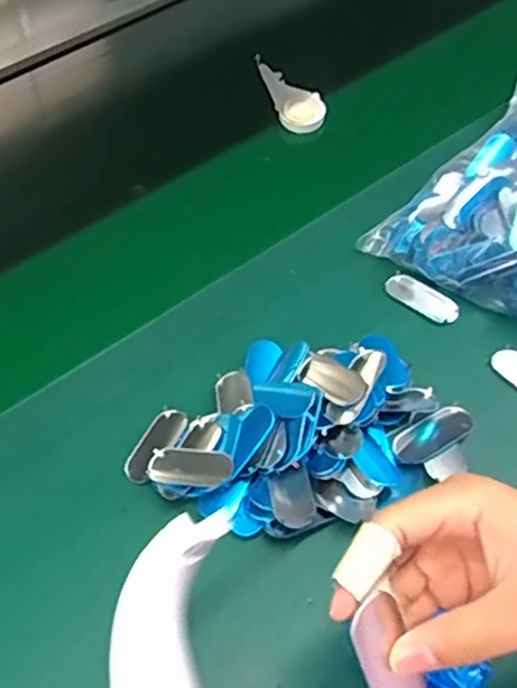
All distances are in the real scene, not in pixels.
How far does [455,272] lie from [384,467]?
0.558 ft

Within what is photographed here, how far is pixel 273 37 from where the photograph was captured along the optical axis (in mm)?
1994

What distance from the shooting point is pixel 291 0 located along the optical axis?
186.0cm

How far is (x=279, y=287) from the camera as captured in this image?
55.1 centimetres

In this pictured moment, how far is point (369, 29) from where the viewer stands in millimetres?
1812

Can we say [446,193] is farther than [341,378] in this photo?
Yes

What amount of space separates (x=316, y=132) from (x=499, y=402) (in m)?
0.343

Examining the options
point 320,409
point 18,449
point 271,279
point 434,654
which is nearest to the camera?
point 434,654

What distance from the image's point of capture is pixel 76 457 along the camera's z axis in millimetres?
508

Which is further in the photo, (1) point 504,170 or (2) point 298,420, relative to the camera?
(1) point 504,170

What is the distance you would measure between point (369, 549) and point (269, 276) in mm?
314

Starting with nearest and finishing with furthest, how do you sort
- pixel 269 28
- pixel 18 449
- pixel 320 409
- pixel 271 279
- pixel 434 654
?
pixel 434 654, pixel 320 409, pixel 18 449, pixel 271 279, pixel 269 28

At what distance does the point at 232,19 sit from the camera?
1982 mm

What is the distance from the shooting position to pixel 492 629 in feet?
0.859

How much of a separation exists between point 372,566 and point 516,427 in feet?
0.856

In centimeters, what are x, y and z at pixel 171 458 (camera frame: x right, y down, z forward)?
(-5.7, 7.4, 43.1)

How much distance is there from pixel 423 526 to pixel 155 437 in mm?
228

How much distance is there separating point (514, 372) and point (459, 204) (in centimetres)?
13.3

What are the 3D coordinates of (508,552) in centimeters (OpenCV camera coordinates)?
(9.7, 8.2, 27.4)

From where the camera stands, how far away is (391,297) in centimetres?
53.7

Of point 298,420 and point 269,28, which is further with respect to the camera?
point 269,28

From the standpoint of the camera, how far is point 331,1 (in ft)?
5.922

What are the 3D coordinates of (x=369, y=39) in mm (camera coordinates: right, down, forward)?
(290, -813, 1832)
